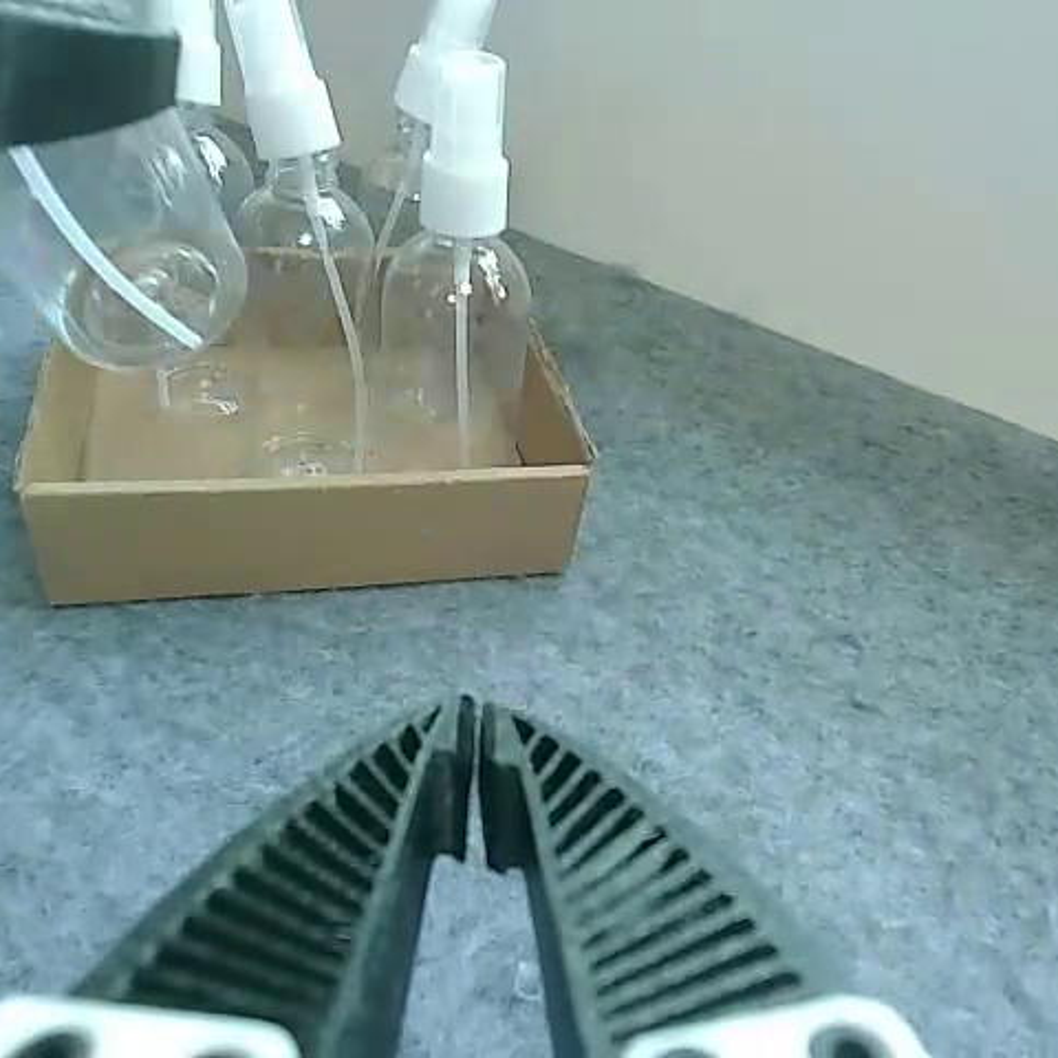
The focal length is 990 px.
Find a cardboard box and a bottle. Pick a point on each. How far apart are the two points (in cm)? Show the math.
Cardboard box: at (117, 538), depth ≈ 26.5 cm
Bottle: at (455, 307), depth ≈ 26.6 cm
Gap across the image ≈ 10.9 cm
Depth gap = 26.6 - 26.5 = 0.1 cm
Straight-line distance = sqrt(gap across the image^2 + depth gap^2) = sqrt(10.9^2 + 0.1^2) = 10.9 cm
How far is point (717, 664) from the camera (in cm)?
29.6
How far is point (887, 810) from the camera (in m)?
0.26
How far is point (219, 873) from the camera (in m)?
0.09
